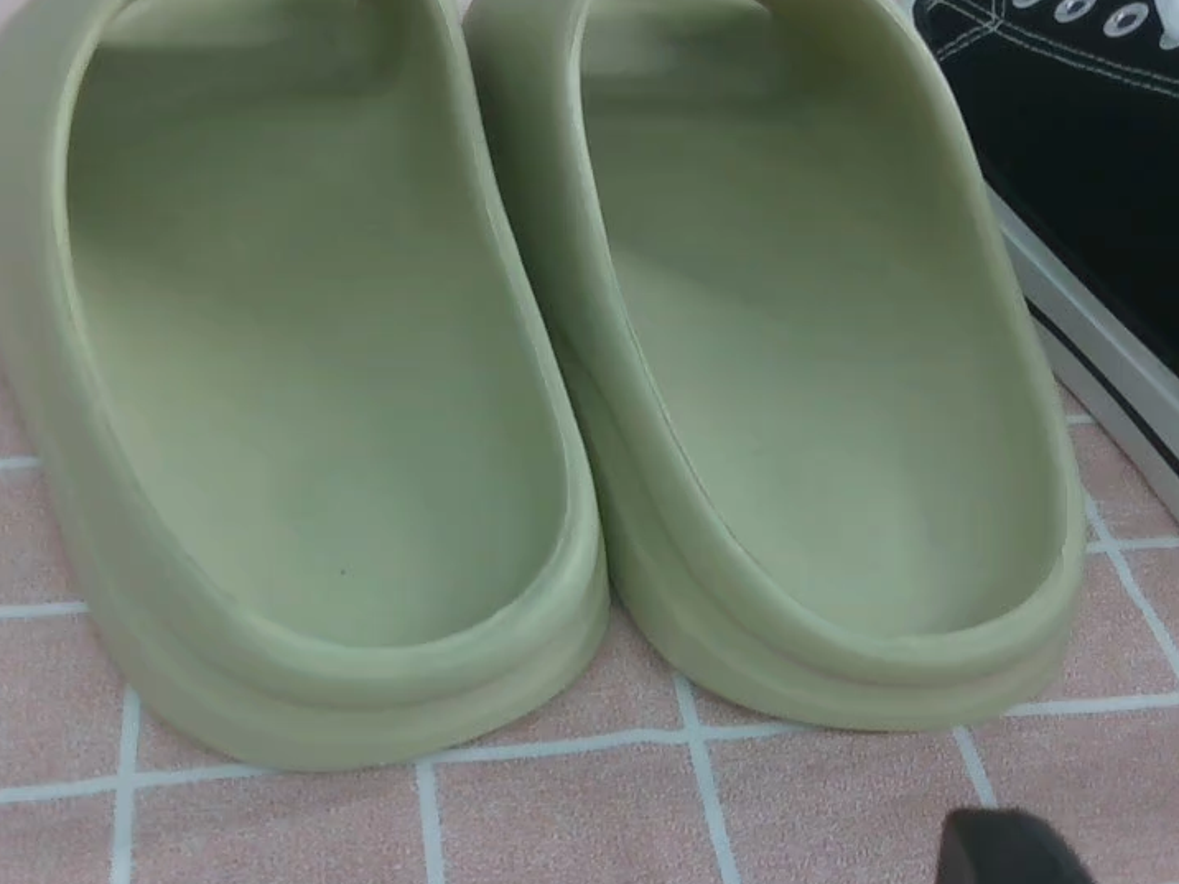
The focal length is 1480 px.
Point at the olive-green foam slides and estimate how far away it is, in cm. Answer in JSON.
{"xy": [315, 359], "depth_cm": 31.9}
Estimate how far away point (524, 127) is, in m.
0.305
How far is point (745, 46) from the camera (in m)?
0.368
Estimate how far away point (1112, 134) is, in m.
0.336
